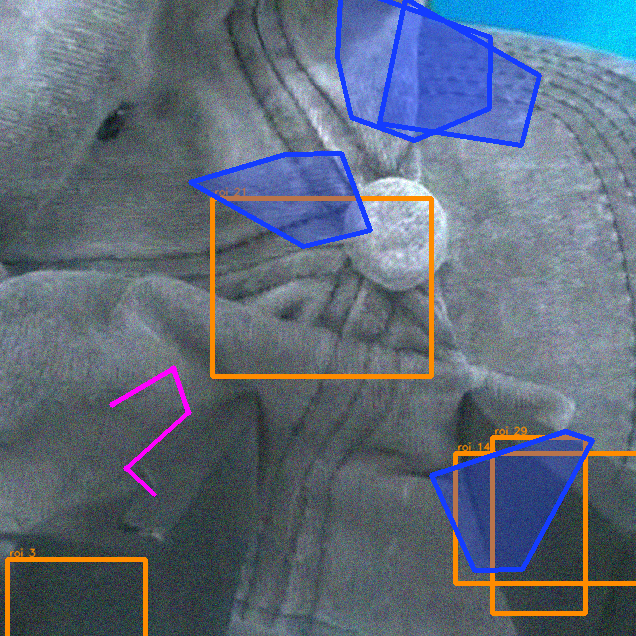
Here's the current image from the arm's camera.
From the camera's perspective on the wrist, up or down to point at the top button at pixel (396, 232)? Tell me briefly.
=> The gripper should go up.
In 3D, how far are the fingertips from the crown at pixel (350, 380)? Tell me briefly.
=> That's about 14 mm.
